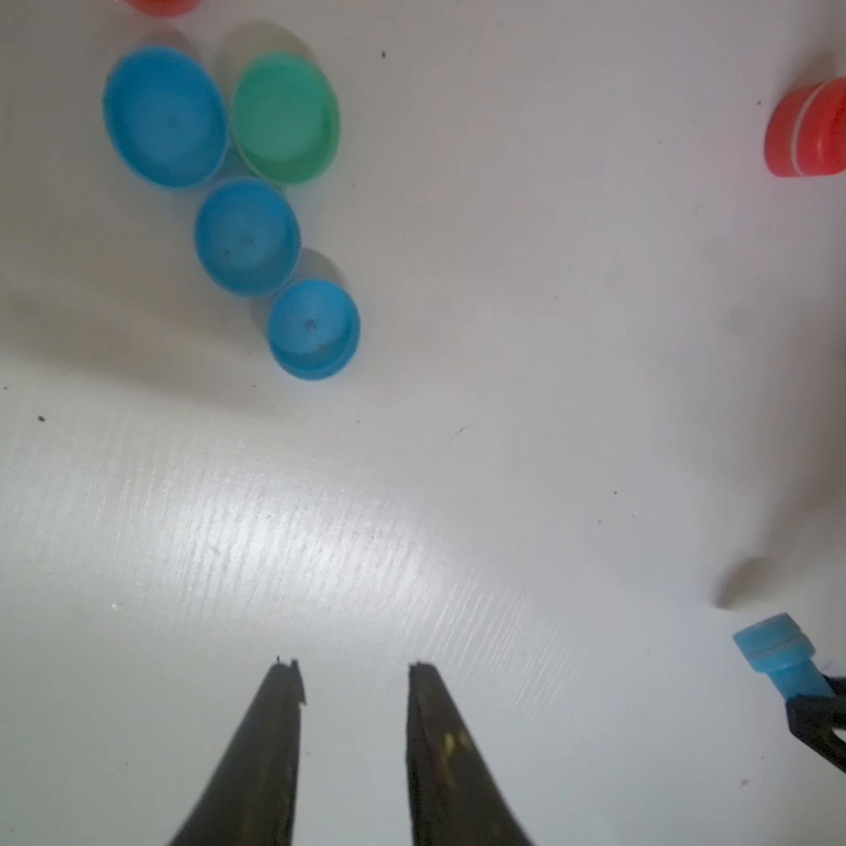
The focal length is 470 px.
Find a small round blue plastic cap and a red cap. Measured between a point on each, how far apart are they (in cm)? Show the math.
Small round blue plastic cap: at (166, 115), depth ≈ 10.8 cm
Red cap: at (837, 121), depth ≈ 14.5 cm
Gap across the image ≈ 19.3 cm
Depth gap = 14.5 - 10.8 = 3.7 cm
Distance = √(gap across the image² + depth gap²) = √(19.3² + 3.7²) = 19.7 cm
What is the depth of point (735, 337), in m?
0.184
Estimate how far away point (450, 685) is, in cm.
20.0
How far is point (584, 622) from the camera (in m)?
0.212
